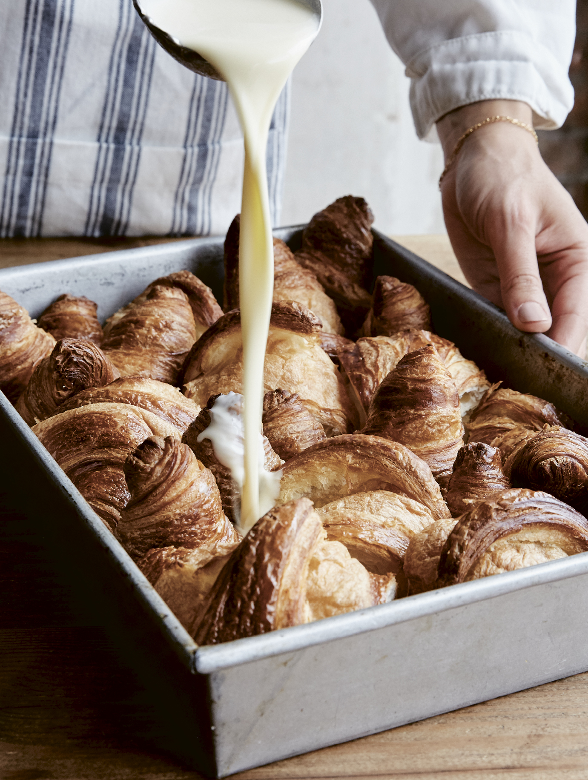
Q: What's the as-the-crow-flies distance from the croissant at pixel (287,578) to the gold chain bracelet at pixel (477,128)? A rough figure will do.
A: 43 cm
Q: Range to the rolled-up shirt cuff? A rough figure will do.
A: 83 cm
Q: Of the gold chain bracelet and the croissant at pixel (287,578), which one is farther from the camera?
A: the gold chain bracelet
